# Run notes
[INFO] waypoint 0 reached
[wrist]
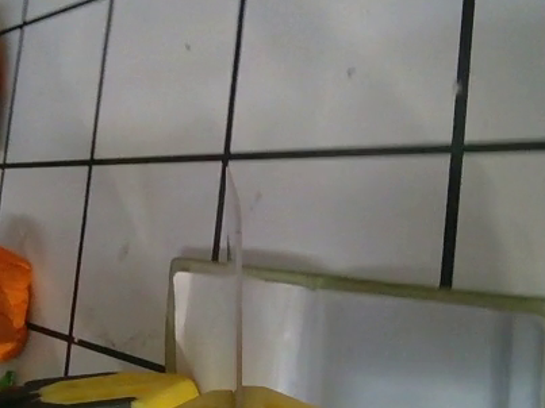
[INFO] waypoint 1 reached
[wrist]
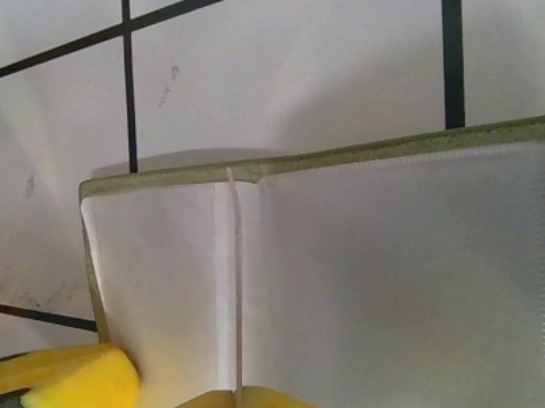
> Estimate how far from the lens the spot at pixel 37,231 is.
roughly 20.3 cm
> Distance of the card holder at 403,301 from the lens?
roughly 11.0 cm
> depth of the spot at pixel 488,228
roughly 10.1 cm
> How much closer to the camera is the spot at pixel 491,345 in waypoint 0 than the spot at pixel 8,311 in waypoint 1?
6.0 cm
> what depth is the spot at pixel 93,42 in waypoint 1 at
roughly 17.9 cm
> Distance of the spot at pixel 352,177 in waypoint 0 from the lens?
roughly 20.3 cm
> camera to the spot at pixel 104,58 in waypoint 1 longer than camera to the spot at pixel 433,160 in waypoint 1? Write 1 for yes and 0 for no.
1
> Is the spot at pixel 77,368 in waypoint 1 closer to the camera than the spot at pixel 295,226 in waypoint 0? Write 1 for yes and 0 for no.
1
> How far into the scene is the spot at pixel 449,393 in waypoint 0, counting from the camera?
roughly 16.3 cm
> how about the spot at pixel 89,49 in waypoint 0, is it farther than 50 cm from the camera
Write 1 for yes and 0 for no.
0
